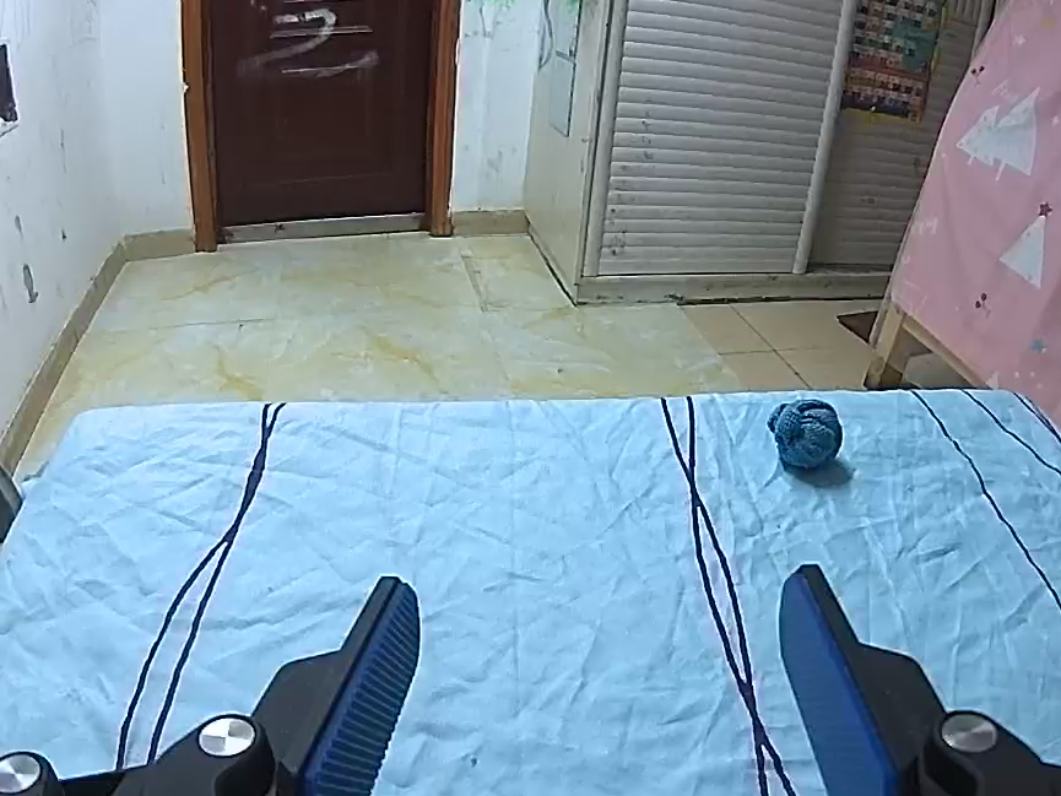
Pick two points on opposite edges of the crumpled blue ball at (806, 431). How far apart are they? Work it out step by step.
True size ≈ 3.7 cm
Edges: (796, 400), (820, 472)
Size in pixels = √((820 - 796)² + (472 - 400)²) = 76 px
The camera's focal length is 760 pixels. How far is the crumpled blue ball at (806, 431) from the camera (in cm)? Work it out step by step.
Distance = focal length × true size / size in pixels = 760 × 3.7 / 76 = 37.0 cm
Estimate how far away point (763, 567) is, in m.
0.305
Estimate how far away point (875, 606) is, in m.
0.290
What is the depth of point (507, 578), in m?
0.286
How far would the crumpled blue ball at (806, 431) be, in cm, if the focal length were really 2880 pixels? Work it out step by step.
Distance = focal length × true size / size in pixels = 2880 × 3.7 / 76 = 140.2 cm
